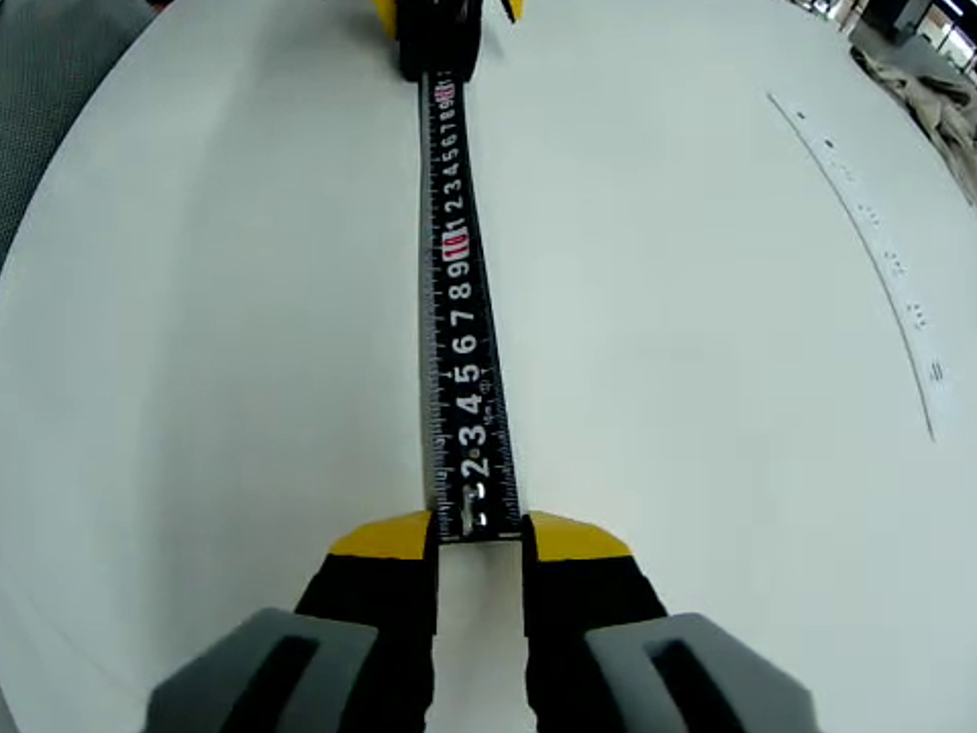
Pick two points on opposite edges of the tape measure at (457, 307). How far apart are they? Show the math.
Actual size ~ 2.3 cm
Edge pixels: (424, 312), (490, 303)
Size in the image = sqrt((490 - 424)**2 + (312 - 303)**2) = 67 px
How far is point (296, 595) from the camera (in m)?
0.108
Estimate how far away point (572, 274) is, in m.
0.169
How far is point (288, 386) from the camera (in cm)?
13.9
